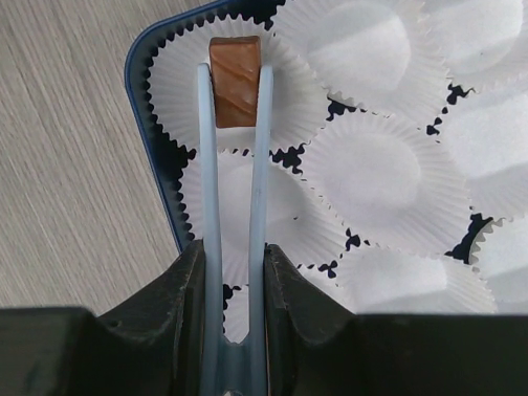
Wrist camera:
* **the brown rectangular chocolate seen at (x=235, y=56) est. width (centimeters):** 1.7
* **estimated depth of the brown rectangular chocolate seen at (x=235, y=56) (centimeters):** 15.1
